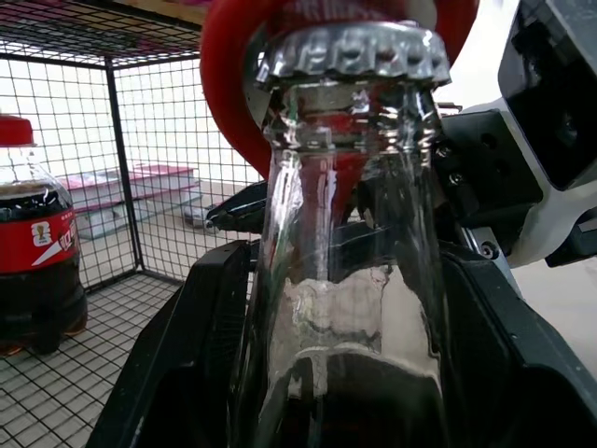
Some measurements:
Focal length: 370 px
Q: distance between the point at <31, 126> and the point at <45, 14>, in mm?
~65 mm
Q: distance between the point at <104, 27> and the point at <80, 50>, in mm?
~78 mm
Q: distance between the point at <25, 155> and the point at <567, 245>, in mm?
~286 mm
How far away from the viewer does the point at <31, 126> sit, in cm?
~22 cm
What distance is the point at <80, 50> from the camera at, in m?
~0.28 m
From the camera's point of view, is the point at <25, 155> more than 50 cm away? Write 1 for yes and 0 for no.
0
